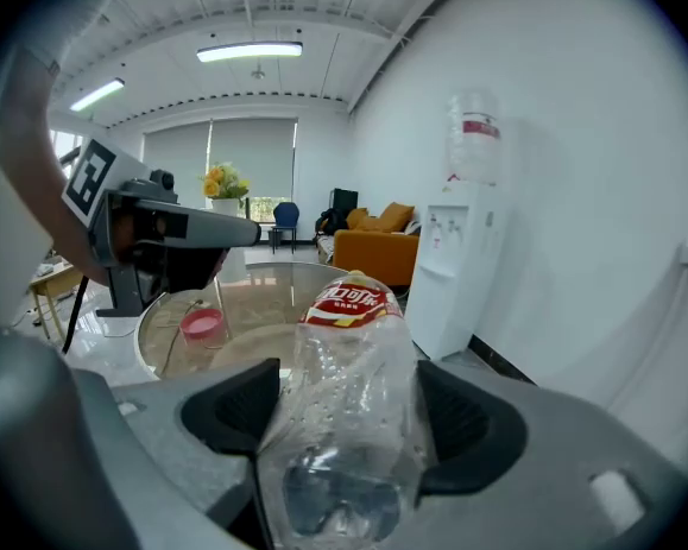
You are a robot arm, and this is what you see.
Query: Estimate how far from the lens the spot at pixel <183, 236> is. Tell me briefly.
Result: 0.11 m from the camera.
Query: Estimate how far from the lens the spot at pixel <295, 130> is. Tell me briefly.
Result: 2.92 m from the camera.
Query: Estimate how far from the lens the spot at pixel <291, 163> is. Tell me briefly.
Result: 3.16 m from the camera.
Query: Estimate how far from the lens the spot at pixel <382, 127> is. Tell me briefly.
Result: 1.86 m from the camera.
Query: Estimate how far from the lens the spot at pixel <244, 153> is. Tell me briefly.
Result: 2.84 m from the camera.
Query: Estimate how far from the lens the spot at pixel <373, 269> is. Tell me briefly.
Result: 1.31 m from the camera.
Query: What's the depth of the spot at pixel <487, 232> in this frame? Answer in a sentence.
Result: Its depth is about 0.62 m.
